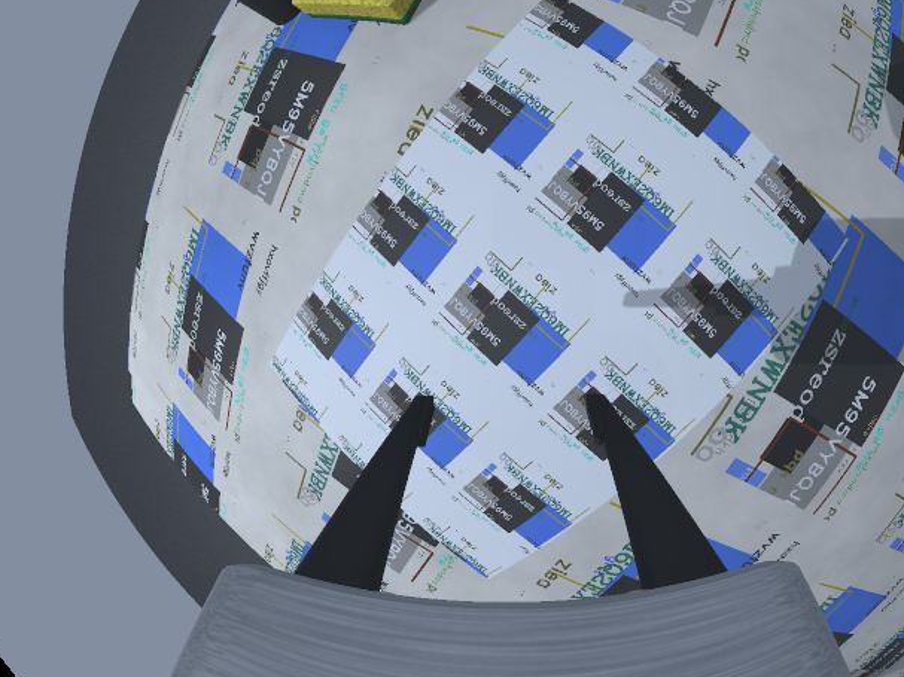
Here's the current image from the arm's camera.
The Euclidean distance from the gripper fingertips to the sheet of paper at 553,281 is 8.0 cm.
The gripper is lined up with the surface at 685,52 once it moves 9.1 cm right and 13.4 cm up.
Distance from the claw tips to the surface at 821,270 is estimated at 16.9 cm.
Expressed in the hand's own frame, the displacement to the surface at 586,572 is 4.9 cm right, 15.6 cm down and 2.1 cm forward.
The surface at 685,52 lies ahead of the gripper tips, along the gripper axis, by 9.3 cm.
